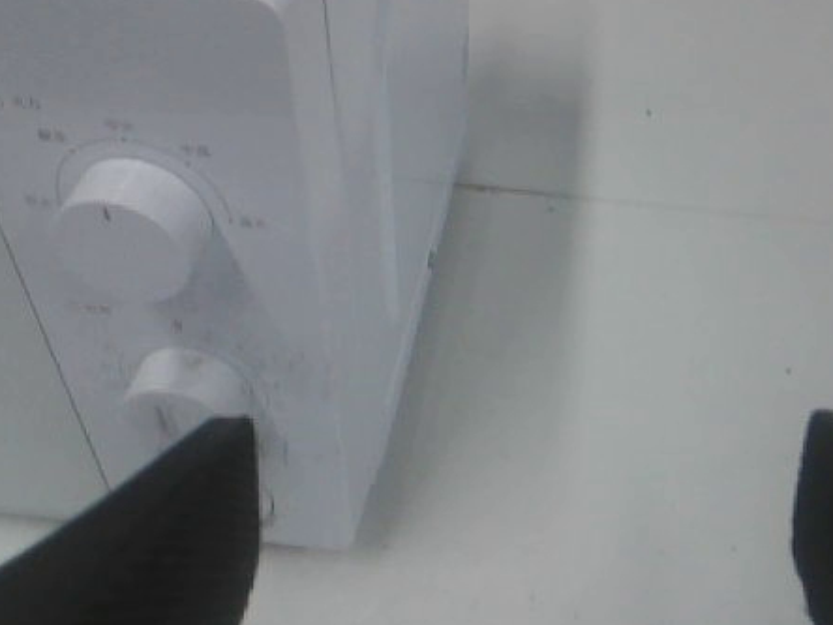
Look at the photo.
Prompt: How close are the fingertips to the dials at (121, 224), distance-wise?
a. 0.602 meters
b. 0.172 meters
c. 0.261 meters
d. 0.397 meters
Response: b

